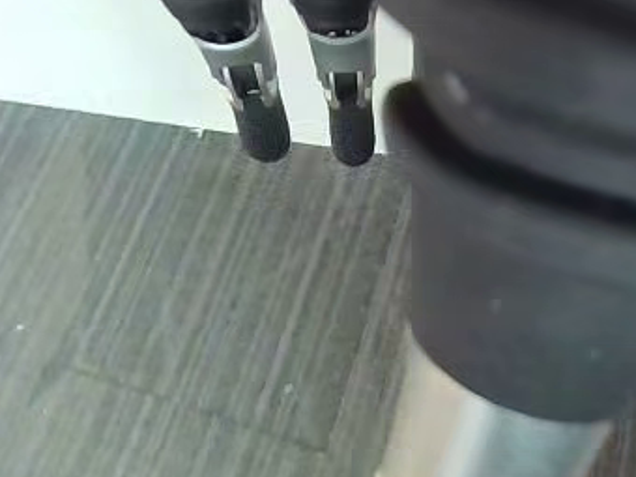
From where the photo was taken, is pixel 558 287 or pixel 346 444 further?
pixel 346 444

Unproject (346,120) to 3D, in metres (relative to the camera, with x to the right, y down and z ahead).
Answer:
(0.009, -0.037, 0.175)

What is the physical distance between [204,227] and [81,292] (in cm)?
18.9

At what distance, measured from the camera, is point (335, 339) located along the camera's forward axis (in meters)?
0.70

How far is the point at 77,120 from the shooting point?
0.97 m

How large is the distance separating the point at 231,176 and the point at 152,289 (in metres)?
0.18

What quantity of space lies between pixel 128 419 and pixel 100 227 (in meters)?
0.27

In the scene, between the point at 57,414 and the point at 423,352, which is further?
the point at 57,414

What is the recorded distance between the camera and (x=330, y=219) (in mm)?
754

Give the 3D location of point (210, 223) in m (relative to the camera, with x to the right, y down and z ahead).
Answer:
(-0.141, -0.023, 0.819)

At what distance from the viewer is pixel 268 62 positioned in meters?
0.15

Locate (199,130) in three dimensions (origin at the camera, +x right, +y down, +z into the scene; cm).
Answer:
(-17.0, -16.2, 87.8)

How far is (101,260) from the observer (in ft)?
2.83

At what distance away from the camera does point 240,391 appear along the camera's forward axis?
0.73m

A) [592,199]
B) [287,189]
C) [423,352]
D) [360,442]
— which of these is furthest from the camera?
[287,189]

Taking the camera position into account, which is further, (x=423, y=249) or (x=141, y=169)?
(x=141, y=169)

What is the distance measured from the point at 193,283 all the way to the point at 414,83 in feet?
2.47

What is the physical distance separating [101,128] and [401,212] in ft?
1.66

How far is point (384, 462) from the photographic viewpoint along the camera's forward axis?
0.11 m

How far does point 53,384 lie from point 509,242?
2.818 feet

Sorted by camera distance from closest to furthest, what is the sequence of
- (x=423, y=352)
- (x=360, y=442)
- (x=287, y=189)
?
(x=423, y=352) → (x=360, y=442) → (x=287, y=189)

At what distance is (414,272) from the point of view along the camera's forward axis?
0.08 m

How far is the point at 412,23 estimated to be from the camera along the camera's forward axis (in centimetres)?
6.2
